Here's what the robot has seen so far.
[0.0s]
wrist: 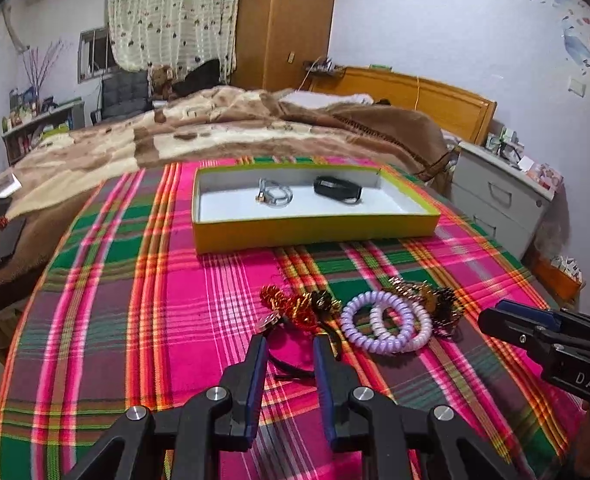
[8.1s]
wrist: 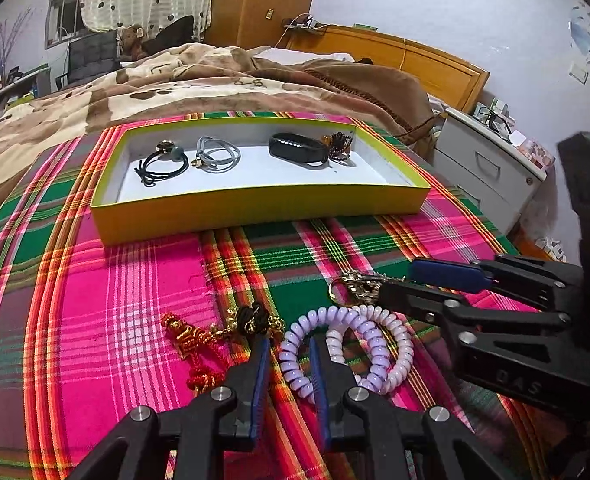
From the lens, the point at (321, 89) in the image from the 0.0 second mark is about 75.5 inches away.
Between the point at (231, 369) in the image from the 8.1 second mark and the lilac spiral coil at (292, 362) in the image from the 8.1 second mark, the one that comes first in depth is the point at (231, 369) in the image from the 8.1 second mark.
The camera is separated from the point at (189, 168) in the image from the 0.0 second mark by 16.4 inches.
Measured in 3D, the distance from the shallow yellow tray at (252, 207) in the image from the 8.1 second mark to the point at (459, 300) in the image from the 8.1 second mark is 5.4 inches.
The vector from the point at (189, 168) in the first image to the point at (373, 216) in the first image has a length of 12.3 inches.
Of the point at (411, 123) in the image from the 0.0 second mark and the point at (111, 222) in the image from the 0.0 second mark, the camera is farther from the point at (411, 123) in the image from the 0.0 second mark.
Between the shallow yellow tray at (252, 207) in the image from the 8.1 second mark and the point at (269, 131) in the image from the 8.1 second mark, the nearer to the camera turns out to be the shallow yellow tray at (252, 207) in the image from the 8.1 second mark.
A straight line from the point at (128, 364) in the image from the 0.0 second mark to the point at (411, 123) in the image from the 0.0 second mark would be 42.7 inches long.
